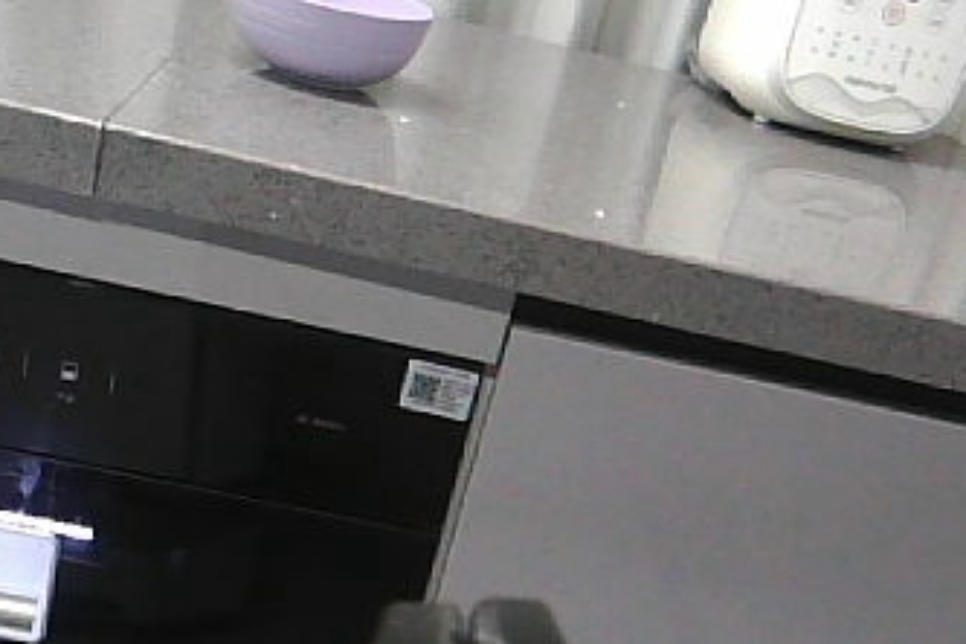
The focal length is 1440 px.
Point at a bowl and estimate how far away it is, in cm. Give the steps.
Pixel: (335, 30)
Edges: (229, 1), (413, 53)
Size in pixels = √((413 - 229)² + (53 - 1)²) = 191 px
Physical size ≈ 12.0 cm
Distance = focal length · physical size / size in pixels = 1440 · 12.0 / 191 = 90.5 cm
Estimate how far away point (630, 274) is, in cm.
77.5
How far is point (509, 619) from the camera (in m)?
0.114
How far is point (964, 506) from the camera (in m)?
0.849
